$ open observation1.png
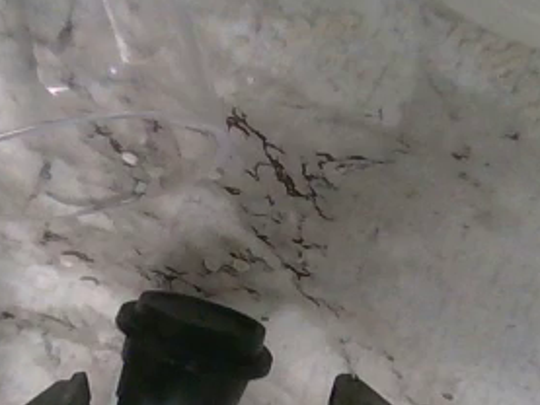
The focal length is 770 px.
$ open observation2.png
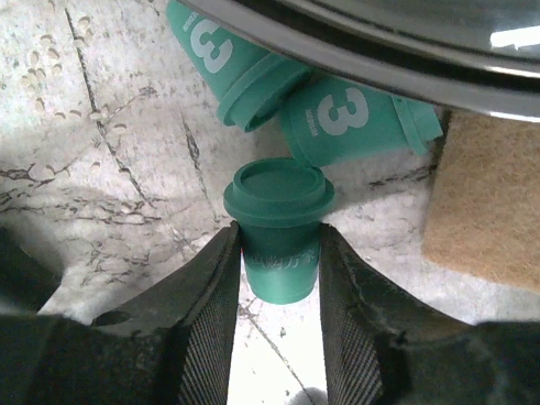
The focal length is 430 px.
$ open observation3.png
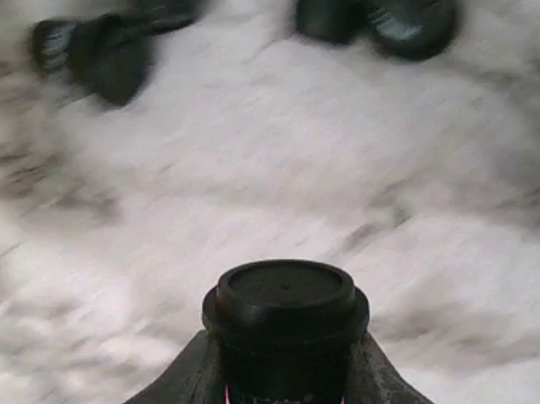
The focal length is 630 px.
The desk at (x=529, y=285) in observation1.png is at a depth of 7.9 inches.
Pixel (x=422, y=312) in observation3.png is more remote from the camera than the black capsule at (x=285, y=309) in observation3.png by 4.6 inches.
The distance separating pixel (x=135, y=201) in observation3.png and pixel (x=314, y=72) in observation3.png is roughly 3.6 inches.
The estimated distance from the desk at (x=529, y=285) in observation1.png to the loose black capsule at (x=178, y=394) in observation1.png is 3.8 inches.
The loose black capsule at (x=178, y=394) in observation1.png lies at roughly 6.3 inches from the camera.
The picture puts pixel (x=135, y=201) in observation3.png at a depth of 10.6 inches.
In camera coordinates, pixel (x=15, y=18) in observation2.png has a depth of 6.3 inches.
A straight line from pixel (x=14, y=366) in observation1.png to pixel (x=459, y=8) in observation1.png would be 5.5 inches long.
